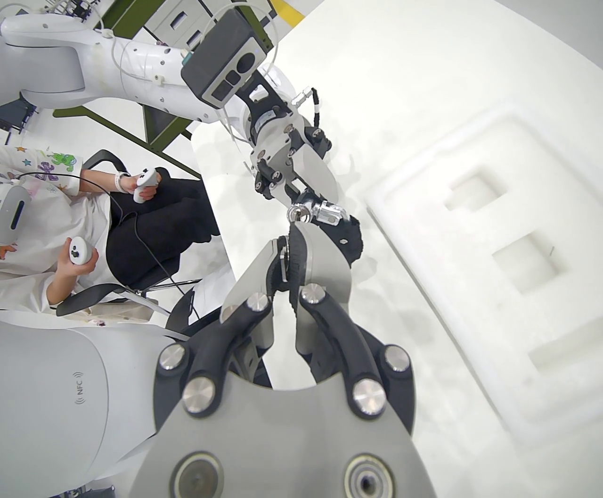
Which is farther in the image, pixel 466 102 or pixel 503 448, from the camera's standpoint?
pixel 466 102

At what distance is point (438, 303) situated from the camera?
239mm

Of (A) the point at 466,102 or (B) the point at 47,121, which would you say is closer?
(A) the point at 466,102

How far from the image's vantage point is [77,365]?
27.5 centimetres

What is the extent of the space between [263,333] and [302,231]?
1.99 inches

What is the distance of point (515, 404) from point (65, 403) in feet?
1.579

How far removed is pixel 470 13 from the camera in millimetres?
296

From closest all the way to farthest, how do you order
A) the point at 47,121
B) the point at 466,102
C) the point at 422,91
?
the point at 466,102, the point at 422,91, the point at 47,121

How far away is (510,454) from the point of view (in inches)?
8.04

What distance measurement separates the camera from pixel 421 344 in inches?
10.59

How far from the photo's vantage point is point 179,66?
0.918ft

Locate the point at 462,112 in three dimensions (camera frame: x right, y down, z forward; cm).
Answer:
(23.7, -17.7, 28.5)

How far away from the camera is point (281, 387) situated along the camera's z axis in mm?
346

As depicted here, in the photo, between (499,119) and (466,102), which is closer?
(499,119)

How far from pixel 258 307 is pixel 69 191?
95.9 centimetres

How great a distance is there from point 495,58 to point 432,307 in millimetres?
354

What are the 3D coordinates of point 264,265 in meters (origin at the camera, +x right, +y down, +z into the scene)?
(-0.012, 0.011, 0.107)

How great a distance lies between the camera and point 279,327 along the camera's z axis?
0.369 meters

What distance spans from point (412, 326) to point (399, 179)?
0.185 metres

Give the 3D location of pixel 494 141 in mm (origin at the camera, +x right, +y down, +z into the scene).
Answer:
(234, -115, 234)

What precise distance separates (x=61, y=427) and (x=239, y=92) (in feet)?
1.386

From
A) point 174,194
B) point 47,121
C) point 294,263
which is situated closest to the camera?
point 294,263

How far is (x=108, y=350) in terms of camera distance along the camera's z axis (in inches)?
12.80
